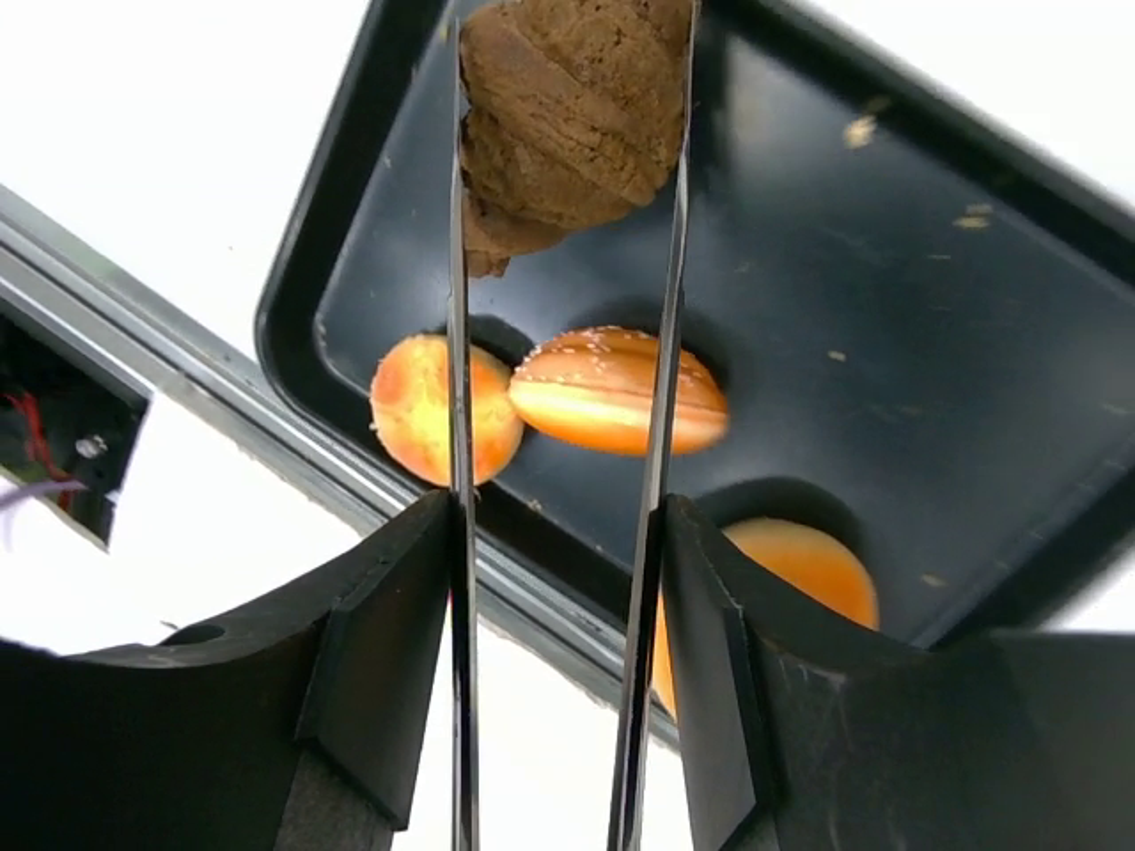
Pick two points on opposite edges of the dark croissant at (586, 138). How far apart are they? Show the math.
Physical span ~ 6.3 cm
Endpoints: (463, 138), (680, 138)
Span in the image = 680 - 463 = 217 px
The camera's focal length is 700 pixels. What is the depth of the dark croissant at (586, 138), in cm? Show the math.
Distance = focal length * physical span / span in the image = 700 * 6.3 / 217 = 20.3 cm
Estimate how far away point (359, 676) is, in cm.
8.5
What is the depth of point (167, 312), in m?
0.347
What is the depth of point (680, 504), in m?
0.137
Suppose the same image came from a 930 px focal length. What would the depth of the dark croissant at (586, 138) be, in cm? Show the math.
Distance = focal length * physical span / span in the image = 930 * 6.3 / 217 = 27.0 cm
